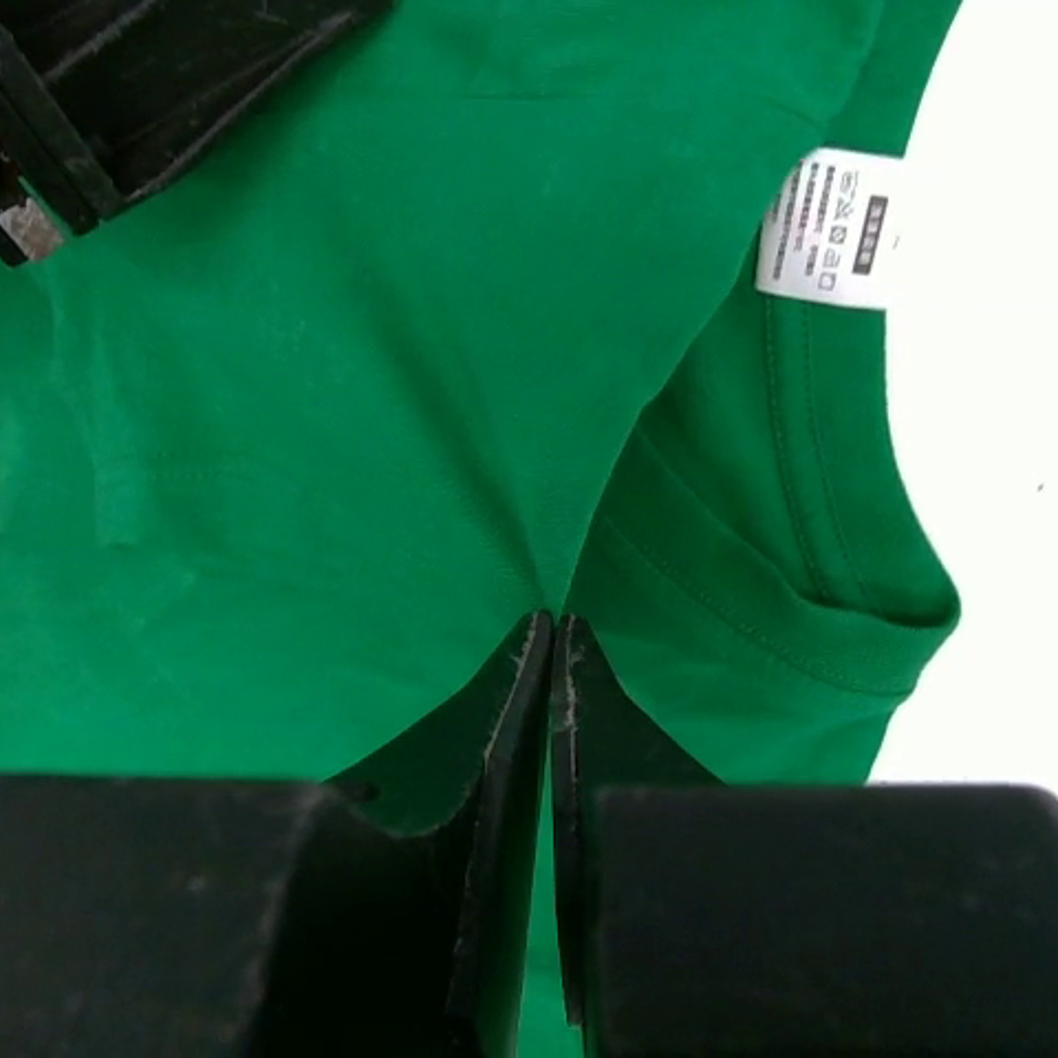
Q: How wide does the white printed care label measure?
A) 1 cm
B) 3 cm
A: B
Q: Distance of the green cloth from the lens?
A) 19 cm
B) 11 cm
C) 35 cm
D) 6 cm
A: A
